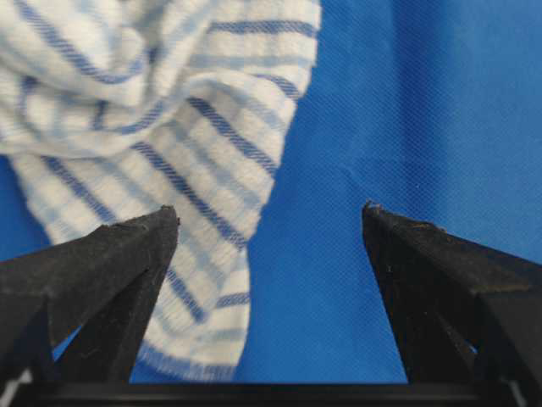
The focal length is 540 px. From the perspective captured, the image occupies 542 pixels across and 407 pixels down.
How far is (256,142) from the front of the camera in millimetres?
202

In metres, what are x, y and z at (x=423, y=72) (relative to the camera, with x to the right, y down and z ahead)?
(0.065, -0.051, 0.217)

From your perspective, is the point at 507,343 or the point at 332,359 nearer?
the point at 507,343

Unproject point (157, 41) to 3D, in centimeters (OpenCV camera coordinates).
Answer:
(-3.8, -5.7, 19.7)

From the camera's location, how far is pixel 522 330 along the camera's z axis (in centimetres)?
8.7

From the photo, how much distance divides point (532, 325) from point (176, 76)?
15.3 centimetres

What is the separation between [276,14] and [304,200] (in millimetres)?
72

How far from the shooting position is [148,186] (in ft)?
0.685

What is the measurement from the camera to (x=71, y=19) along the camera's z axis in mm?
178

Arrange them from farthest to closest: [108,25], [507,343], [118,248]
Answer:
[108,25] → [118,248] → [507,343]

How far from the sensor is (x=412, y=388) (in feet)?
0.288

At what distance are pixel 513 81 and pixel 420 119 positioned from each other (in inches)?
1.60

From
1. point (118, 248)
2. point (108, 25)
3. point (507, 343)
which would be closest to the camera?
point (507, 343)

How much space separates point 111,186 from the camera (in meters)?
0.207

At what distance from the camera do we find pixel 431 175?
21.6 cm

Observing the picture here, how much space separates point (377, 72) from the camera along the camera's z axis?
21.6 centimetres

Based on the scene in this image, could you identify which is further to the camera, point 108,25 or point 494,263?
point 108,25

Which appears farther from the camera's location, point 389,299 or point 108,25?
point 108,25

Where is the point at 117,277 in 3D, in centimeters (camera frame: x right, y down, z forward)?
(-3.2, 1.7, 12.0)

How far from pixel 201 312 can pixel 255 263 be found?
2.8 cm

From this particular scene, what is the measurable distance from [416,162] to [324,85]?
0.048m

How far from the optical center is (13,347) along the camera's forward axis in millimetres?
90

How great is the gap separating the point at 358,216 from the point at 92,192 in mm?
104
